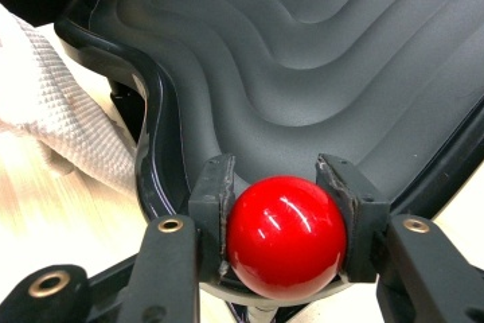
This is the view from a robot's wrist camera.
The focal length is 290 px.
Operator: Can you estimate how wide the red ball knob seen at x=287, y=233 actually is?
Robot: Around 3.1 cm.
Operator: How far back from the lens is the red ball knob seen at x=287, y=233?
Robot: Around 7.1 cm.
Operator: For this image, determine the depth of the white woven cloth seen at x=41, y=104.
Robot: Around 14.1 cm.
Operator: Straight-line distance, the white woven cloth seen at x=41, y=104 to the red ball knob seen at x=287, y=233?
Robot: Around 13.8 cm.
